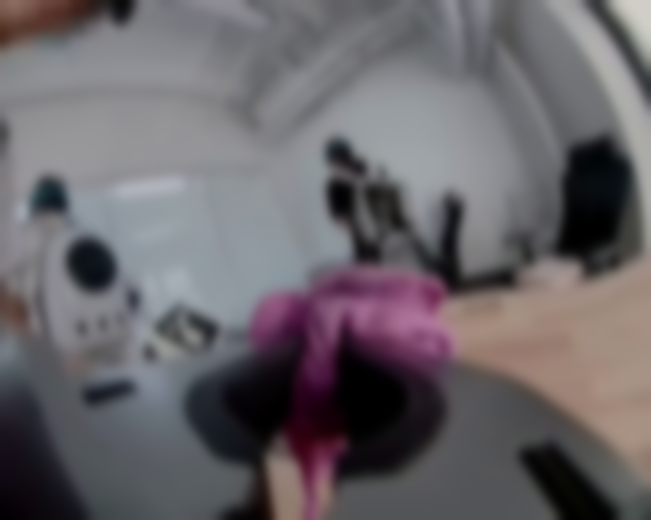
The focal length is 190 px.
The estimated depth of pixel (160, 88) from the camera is 1.3 m.
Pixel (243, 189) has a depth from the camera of 2.4 m.
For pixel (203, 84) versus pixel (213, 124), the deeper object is pixel (213, 124).
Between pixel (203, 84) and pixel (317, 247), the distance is 2.7 m.
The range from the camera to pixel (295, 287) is 2.7 m.
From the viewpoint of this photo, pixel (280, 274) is 2.6 m away.
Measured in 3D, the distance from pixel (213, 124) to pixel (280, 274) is 2.3 m.
